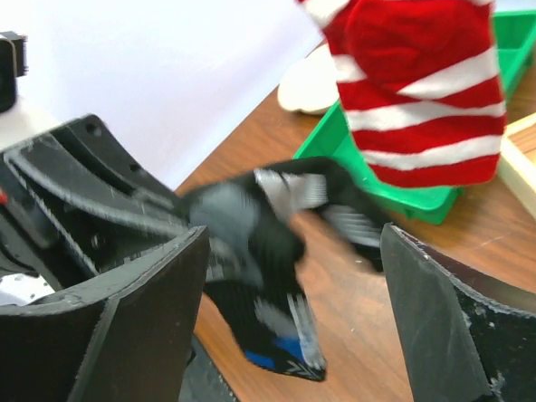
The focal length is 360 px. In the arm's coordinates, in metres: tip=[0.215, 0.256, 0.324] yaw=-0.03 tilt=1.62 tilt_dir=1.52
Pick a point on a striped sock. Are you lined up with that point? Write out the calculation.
Striped sock: pixel (416, 94)
Spot straight below the gripper: (431, 396)
Gap right in the image ≈ 0.065 m (measured in the arm's xy plane; from this camera angle, the point appears left of the landing spot)
Gap up in the image ≈ 0.069 m
Image right, in the arm's axes = (cos(yaw), sin(yaw)) = (cos(-0.03), sin(-0.03)) = (1.000, -0.030)
Image up, in the arm's axes = (-sin(yaw), cos(yaw)) = (0.030, 1.000)
Move = gap right * image right + gap up * image up = 0.065 * (1.000, -0.030) + 0.069 * (0.030, 1.000) = (0.067, 0.067) m
Target = tip + move = (0.215, 0.256) + (0.067, 0.067) = (0.282, 0.323) m
Length of the move = sqrt(0.067^2 + 0.067^2) = 0.095 m
Lined up (within 0.02 m)? 0.095 >= 0.02, so no
